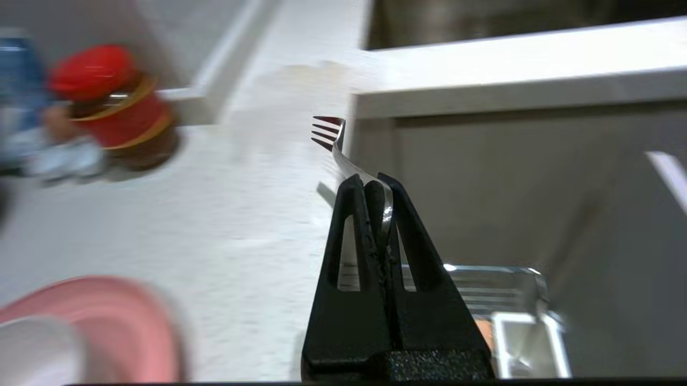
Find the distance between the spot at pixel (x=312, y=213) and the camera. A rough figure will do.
31 centimeters
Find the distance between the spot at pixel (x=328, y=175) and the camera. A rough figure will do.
33 centimeters
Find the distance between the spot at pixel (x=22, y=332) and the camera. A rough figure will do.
22 centimeters
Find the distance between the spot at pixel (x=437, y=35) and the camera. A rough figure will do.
82 centimeters
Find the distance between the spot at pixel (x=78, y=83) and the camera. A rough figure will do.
31 centimeters
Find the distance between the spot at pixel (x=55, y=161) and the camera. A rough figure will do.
39 centimeters
